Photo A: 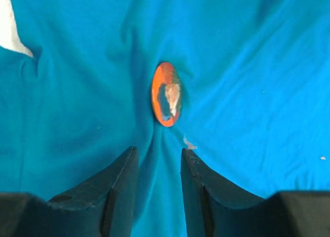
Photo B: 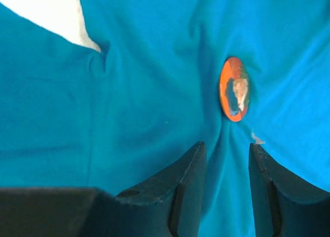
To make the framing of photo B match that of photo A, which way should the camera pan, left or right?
right

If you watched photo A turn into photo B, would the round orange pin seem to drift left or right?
right

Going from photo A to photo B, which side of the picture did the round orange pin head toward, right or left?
right

